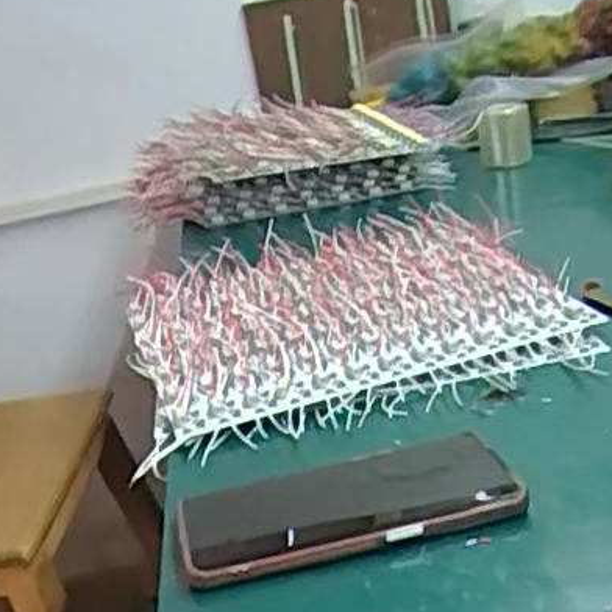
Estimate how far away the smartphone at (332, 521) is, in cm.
47.5
